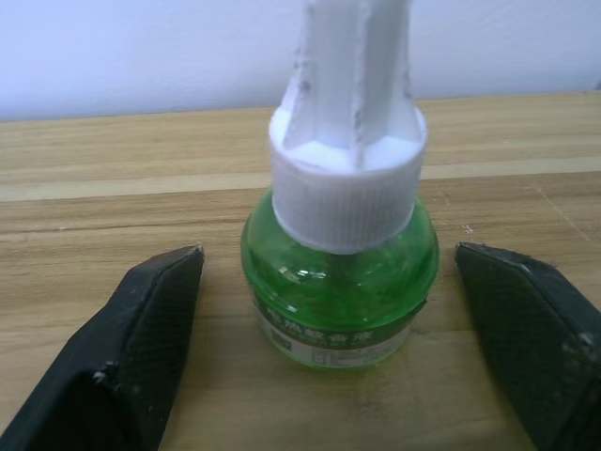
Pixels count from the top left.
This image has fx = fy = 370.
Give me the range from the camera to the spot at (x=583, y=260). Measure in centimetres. Close to 10.6 centimetres.
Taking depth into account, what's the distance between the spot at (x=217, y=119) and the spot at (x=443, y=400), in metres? Best guess: 0.141 metres.
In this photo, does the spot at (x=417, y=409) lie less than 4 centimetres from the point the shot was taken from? no
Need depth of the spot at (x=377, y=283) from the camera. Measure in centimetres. Looks like 6.9 centimetres.
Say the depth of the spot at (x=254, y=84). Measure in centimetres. That's 18.0 centimetres.
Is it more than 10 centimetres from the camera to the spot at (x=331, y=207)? no
